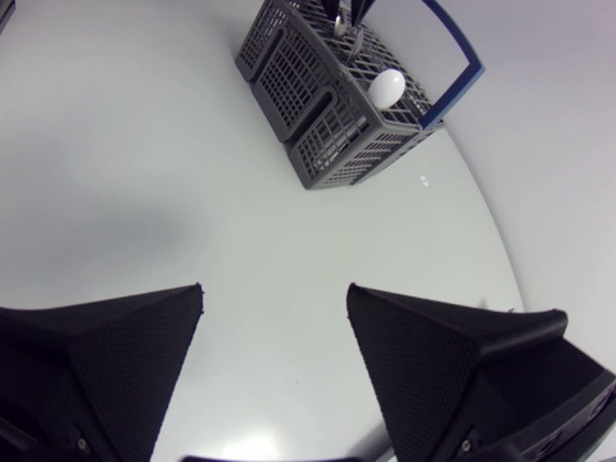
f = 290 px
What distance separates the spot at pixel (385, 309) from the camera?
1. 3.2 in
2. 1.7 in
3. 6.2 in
1
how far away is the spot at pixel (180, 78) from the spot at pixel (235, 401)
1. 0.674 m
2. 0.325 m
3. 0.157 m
2
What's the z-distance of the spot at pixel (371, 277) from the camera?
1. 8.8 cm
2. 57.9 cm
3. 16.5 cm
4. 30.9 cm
4
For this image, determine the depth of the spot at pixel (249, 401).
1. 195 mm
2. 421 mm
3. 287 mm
1
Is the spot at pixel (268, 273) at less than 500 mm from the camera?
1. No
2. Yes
2
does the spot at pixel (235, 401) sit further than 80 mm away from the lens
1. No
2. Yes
2
